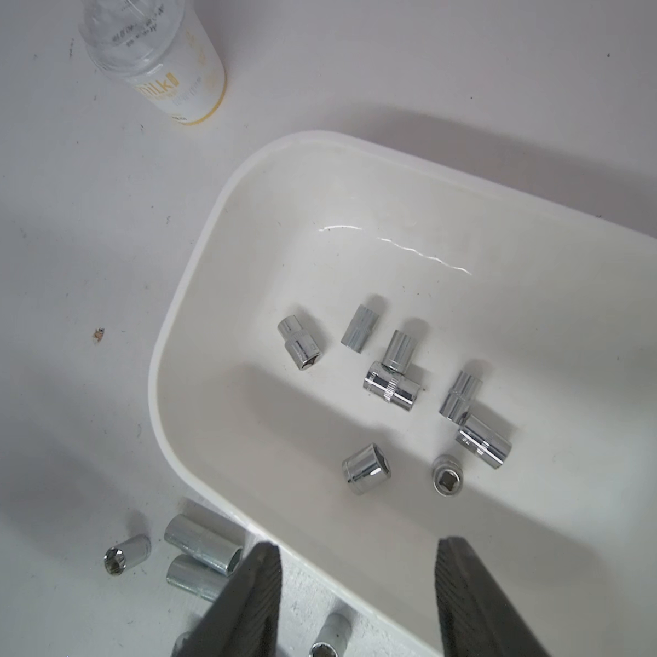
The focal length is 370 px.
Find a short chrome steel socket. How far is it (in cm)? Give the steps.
Location: (303, 347)
Edges: (284, 319), (312, 364)
Size in pixels = √((312 - 284)² + (364 - 319)²) = 53 px
Real size ≈ 3.2 cm
Distance = focal length × real size / size in pixels = 370 × 3.2 / 53 = 22.3 cm
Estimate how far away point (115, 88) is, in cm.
29.2
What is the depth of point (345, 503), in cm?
20.7
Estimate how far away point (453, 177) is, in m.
0.15
